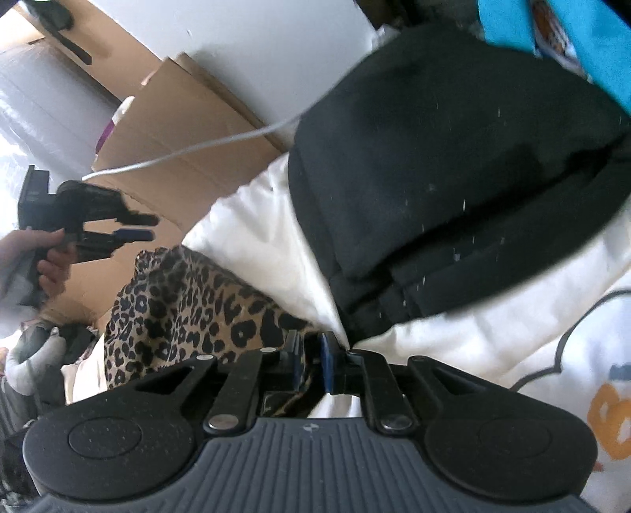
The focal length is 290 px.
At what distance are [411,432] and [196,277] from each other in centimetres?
30.3

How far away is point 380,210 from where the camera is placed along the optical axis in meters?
0.167

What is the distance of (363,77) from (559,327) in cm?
28.0

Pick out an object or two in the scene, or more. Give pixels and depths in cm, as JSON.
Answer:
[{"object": "leopard-print fabric garment", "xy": [185, 312], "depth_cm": 30.8}, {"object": "white padded bedding", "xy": [256, 237], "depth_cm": 29.1}, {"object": "black folded garment", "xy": [453, 177], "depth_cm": 13.3}]

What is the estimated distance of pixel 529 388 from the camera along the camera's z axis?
0.319 ft

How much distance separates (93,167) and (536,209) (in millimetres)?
524

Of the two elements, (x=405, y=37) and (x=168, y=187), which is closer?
(x=405, y=37)

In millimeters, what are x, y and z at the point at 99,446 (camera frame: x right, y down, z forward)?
(-44, 36, 38)

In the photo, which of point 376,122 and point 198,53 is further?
point 198,53

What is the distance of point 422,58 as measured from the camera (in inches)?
8.70

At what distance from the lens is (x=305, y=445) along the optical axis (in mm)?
50

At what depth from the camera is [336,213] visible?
0.653 ft

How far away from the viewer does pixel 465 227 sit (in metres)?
0.133

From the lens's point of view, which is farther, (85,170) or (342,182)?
(85,170)

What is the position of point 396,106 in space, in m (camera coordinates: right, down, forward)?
(0.066, -0.130, 0.202)

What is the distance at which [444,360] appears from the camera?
0.464 feet

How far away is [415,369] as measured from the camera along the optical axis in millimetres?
80

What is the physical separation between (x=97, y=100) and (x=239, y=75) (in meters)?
0.552
